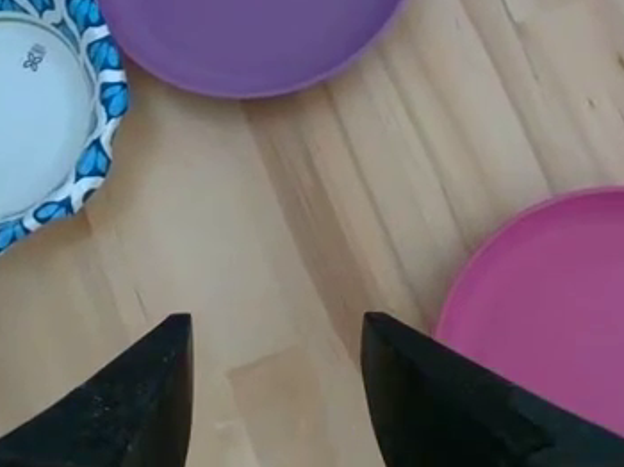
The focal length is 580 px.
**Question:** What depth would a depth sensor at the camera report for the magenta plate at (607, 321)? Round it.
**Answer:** about 31 centimetres

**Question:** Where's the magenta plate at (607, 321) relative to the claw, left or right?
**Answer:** right

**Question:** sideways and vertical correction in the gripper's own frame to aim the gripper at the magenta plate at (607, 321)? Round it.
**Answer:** right: 19 centimetres / down: 10 centimetres

